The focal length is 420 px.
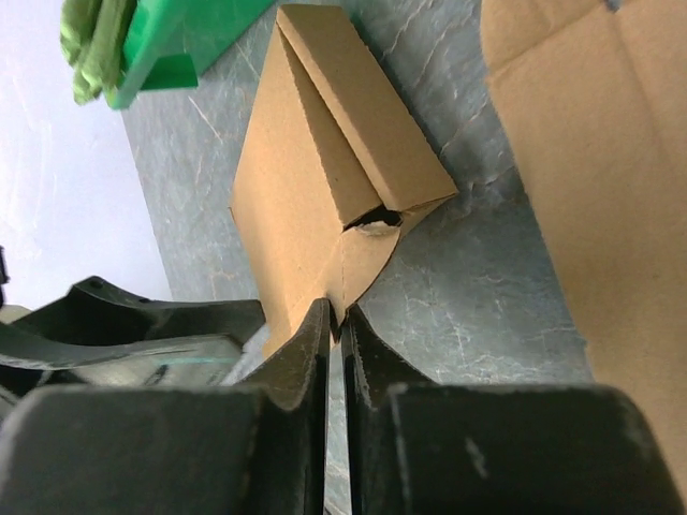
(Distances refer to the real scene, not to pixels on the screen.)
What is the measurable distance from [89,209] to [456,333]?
67.2 cm

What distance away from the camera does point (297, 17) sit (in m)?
0.141

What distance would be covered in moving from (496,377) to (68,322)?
227 mm

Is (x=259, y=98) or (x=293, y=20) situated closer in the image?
(x=293, y=20)

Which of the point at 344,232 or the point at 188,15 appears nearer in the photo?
the point at 344,232

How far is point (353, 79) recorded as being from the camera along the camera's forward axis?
137mm

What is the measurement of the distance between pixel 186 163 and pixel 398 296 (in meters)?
0.294

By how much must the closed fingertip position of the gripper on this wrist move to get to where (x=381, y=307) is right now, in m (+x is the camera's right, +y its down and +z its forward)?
(0.020, 0.004, 0.042)

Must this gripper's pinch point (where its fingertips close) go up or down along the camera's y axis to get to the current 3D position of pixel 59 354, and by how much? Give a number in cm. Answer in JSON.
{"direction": "down", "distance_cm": 2.5}

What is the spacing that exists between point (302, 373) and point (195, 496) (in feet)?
0.182

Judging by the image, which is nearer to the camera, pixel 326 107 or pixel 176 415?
pixel 176 415

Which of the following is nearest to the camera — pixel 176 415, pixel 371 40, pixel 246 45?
pixel 176 415

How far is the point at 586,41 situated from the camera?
0.091 metres

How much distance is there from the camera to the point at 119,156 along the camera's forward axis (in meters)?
0.666

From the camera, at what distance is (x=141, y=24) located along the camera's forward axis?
166mm

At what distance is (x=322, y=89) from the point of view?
135 millimetres

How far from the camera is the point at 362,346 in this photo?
10.1cm

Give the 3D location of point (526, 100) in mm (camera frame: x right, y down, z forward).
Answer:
(46, -39, 103)

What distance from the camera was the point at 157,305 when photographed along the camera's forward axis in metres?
0.248

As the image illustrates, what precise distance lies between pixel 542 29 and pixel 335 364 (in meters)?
0.194

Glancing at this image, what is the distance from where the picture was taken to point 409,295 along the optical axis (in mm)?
172

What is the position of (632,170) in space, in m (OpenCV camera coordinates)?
(0.063, -0.019, 0.091)

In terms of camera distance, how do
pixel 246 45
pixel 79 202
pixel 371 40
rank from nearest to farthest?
pixel 371 40 < pixel 246 45 < pixel 79 202

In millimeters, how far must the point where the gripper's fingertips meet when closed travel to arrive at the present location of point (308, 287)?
19

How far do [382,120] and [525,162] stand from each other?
1.88 inches

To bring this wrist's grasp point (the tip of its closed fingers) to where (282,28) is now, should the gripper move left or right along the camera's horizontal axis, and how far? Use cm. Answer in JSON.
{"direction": "left", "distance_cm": 1.8}

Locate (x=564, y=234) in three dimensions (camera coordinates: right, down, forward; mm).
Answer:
(56, -6, 104)
